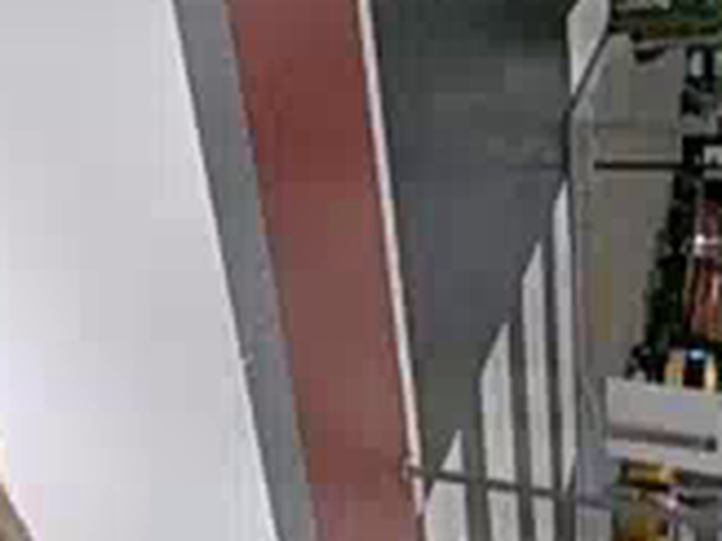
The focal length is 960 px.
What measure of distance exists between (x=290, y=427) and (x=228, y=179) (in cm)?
77.6

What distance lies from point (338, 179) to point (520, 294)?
9.369ft

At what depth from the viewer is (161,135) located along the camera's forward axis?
460mm

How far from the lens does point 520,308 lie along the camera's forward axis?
5595 mm

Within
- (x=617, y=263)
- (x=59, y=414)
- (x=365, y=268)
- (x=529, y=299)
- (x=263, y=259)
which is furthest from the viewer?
(x=617, y=263)

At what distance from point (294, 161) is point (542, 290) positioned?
369.7cm

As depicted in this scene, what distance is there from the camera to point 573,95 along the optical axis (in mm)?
6978

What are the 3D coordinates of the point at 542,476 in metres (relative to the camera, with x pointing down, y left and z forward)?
(1.277, -1.082, 6.364)

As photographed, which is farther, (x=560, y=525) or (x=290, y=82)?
(x=560, y=525)

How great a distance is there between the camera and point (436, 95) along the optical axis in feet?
12.74

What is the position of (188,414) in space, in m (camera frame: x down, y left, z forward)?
(0.076, 0.092, 0.504)

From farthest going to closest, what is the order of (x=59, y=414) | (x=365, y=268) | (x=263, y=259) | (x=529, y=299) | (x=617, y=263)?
1. (x=617, y=263)
2. (x=529, y=299)
3. (x=365, y=268)
4. (x=263, y=259)
5. (x=59, y=414)

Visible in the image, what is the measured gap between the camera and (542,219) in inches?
239.11

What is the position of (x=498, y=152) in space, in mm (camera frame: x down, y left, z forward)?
(-583, -645, 4927)

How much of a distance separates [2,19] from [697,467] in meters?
7.88

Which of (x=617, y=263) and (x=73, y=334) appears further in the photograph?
(x=617, y=263)

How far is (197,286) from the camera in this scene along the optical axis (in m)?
0.50

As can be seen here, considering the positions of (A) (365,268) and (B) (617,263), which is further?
(B) (617,263)

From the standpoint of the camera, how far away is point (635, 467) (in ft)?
27.51

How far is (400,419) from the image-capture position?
3.62 metres

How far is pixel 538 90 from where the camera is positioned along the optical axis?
5.82 metres

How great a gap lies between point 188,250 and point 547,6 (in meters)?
5.84

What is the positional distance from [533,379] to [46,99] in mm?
5740
